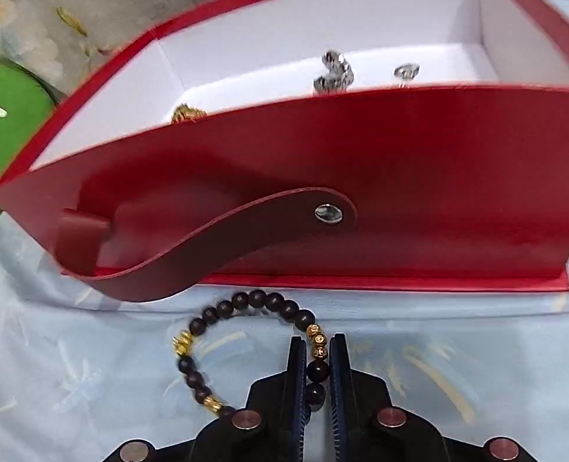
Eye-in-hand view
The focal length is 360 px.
measured depth of pixel [426, 451] (mm): 58
real distance pixel [525, 230] to pixel [426, 451] (mm): 86
viewer distance to pixel [525, 230] (mm): 106
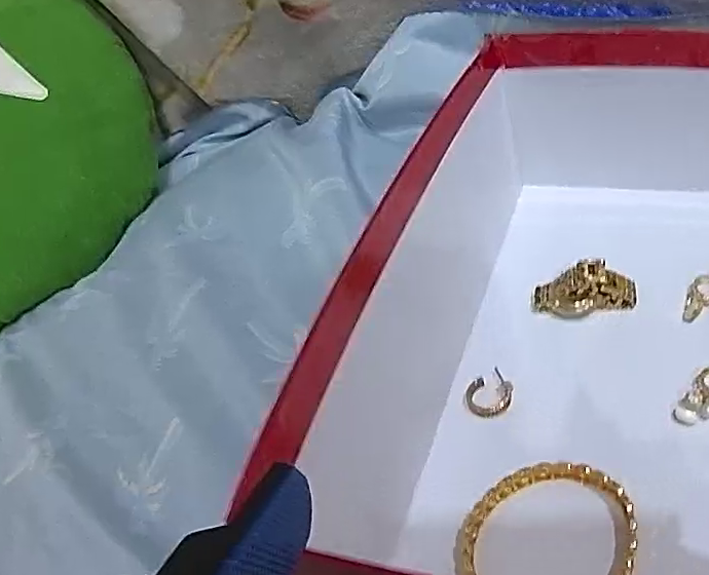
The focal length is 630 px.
measured depth of pixel [116, 269] (mm): 391
real distance pixel [116, 269] to pixel [580, 412] (mm): 299
viewer distance to pixel [302, 82] (mm): 462
